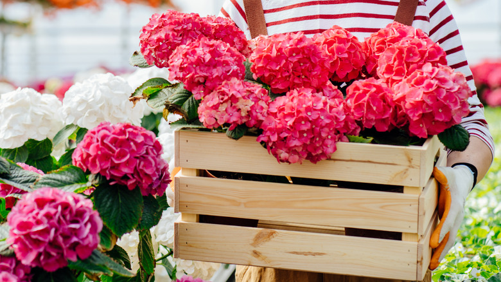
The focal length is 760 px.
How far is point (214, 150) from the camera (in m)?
1.221
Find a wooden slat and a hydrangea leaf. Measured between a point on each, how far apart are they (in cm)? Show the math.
Wooden slat: at (331, 169), depth ≈ 119.1 cm
Hydrangea leaf: at (65, 179), depth ≈ 117.0 cm
Difference across the image ≈ 41.3 cm
Depth difference = 119.1 - 117.0 = 2.1 cm
Distance = √(difference across the image² + depth difference²) = √(41.3² + 2.1²) = 41.4 cm
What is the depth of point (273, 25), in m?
1.573
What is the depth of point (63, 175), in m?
1.173
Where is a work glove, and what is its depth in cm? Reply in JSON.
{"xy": [449, 208], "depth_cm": 126.5}
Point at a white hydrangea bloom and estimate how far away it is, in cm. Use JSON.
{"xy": [100, 102], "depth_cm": 156.9}
